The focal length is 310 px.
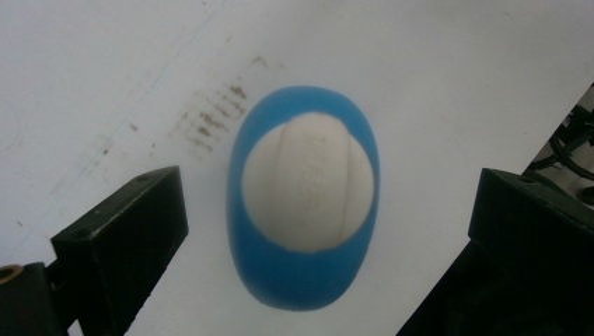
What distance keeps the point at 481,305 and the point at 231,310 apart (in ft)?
0.70

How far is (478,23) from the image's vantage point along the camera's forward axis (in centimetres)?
27.0

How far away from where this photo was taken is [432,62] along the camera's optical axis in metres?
0.27

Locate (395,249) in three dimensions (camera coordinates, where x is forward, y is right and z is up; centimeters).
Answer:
(26.2, 8.5, -7.1)

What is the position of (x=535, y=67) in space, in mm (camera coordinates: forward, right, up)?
(270, 213, 90)

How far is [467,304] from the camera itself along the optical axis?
26.2cm

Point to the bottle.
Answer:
[301,287]

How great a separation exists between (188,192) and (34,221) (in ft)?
0.44

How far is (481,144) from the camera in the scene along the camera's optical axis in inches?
10.50

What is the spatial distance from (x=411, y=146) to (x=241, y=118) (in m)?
0.15

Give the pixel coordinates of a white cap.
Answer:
(308,182)

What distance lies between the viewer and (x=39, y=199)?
0.26 meters

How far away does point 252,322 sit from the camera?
0.26 meters

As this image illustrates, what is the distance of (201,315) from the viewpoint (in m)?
0.26

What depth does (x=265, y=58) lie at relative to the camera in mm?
265

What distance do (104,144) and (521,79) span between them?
37.1 centimetres
